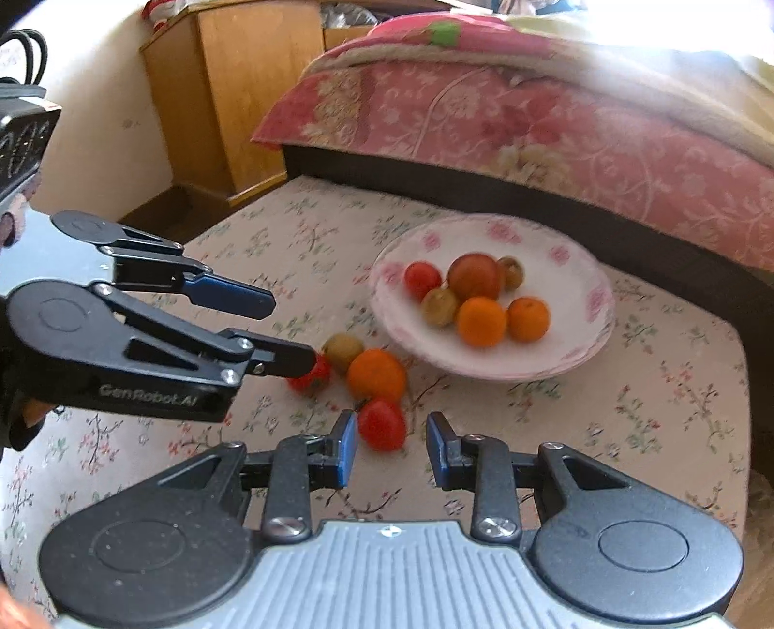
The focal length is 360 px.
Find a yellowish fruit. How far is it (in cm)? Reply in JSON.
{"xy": [342, 349], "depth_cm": 23.0}
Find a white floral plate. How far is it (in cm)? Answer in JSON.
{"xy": [575, 358], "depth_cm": 19.5}
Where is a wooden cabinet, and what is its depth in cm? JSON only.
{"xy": [232, 97], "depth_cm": 63.6}
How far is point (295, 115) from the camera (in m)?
0.410
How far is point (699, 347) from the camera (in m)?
0.217
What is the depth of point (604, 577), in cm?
4.0
